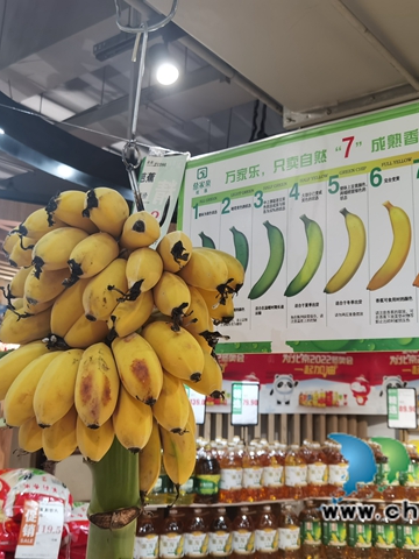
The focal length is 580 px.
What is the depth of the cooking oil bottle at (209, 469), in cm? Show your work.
Edges: (207, 443), (207, 503)
Real size ≈ 33.2 cm
Size in pixels = 503 − 443 = 60 px
Depth = focal length × real size ÷ size in pixels = 580 × 33.2 ÷ 60 = 320.9 cm
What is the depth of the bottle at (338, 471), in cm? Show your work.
Edges: (334, 441), (338, 496)
Real size ≈ 34.8 cm
Size in pixels = √((338 − 334)² + (496 − 441)²) = 55 px
Depth = focal length × real size ÷ size in pixels = 580 × 34.8 ÷ 55 = 367.0 cm
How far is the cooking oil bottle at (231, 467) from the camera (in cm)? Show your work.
Edges: (232, 439), (230, 502)
Real size ≈ 35.1 cm
Size in pixels = √((232 − 230)² + (502 − 439)²) = 63 px
Depth = focal length × real size ÷ size in pixels = 580 × 35.1 ÷ 63 = 323.1 cm
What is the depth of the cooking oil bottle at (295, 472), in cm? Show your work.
Edges: (296, 444), (296, 499)
Real size ≈ 31.8 cm
Size in pixels = 499 − 444 = 55 px
Depth = focal length × real size ÷ size in pixels = 580 × 31.8 ÷ 55 = 335.3 cm
